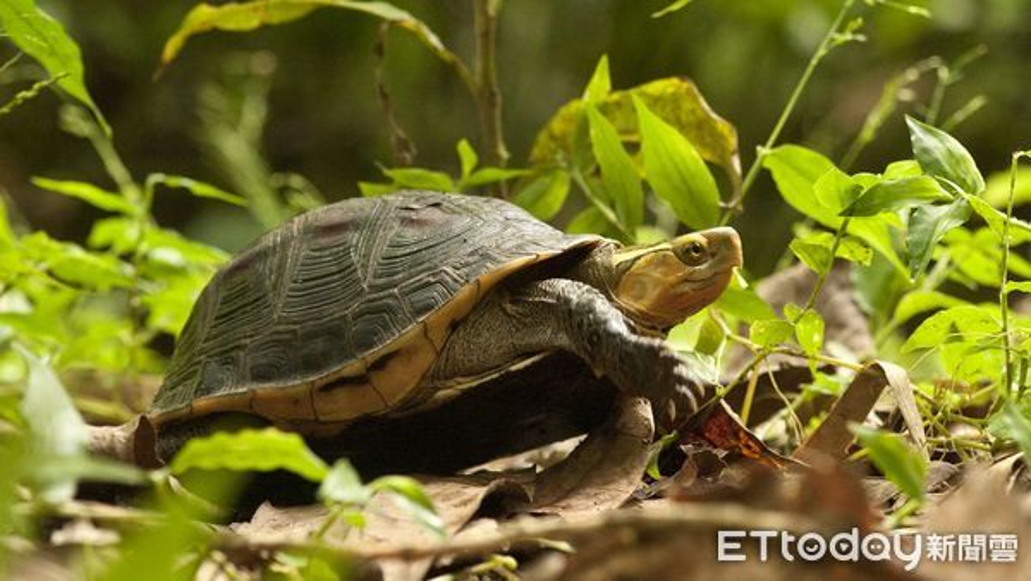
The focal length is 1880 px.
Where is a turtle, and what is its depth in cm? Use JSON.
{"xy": [435, 320], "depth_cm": 57.4}
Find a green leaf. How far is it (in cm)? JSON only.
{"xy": [628, 126], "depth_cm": 70.5}
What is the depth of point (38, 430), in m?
0.417
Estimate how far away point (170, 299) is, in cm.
75.9
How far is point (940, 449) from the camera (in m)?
0.587
